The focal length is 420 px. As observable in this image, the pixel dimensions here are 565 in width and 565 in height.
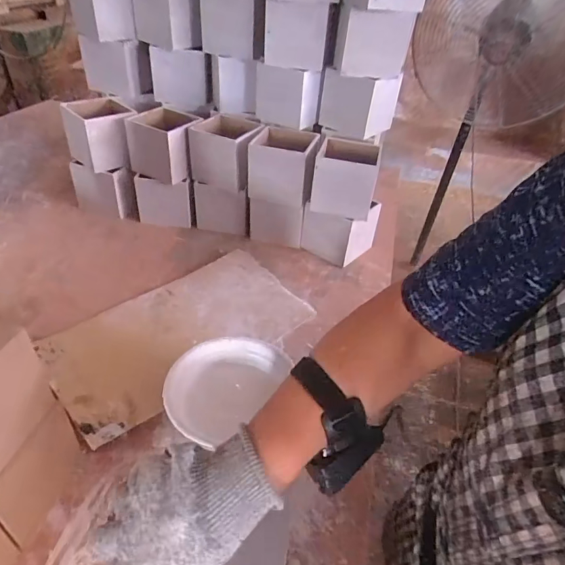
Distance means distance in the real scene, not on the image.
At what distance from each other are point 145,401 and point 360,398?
343mm

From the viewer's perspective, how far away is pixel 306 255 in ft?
2.874

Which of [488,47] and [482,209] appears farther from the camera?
[482,209]

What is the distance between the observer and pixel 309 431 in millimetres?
328

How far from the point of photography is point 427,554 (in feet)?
1.380

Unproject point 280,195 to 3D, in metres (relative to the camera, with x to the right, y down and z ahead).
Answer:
(-0.005, -0.171, 0.830)

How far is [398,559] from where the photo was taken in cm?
58.0

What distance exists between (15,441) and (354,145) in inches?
28.15

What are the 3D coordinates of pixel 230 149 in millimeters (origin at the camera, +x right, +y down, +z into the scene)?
(-98, -253, 803)

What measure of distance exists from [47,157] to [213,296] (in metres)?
0.687

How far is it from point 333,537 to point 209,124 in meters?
0.738

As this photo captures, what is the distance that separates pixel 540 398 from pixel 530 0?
1366 millimetres

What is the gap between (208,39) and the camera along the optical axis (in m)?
0.827

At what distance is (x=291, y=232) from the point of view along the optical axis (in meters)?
0.889

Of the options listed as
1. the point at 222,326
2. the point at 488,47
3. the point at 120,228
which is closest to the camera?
the point at 222,326

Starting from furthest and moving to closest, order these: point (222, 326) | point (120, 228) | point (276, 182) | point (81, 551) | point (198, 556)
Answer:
1. point (120, 228)
2. point (276, 182)
3. point (222, 326)
4. point (81, 551)
5. point (198, 556)

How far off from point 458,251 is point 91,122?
2.493 ft

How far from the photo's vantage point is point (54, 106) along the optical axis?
131.5cm

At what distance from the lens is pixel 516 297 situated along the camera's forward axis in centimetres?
28.1

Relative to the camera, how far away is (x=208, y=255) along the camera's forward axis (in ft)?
2.807

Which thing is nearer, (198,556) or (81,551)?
(198,556)

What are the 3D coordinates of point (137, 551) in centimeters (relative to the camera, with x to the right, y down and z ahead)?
(-9.9, 18.4, 28.9)
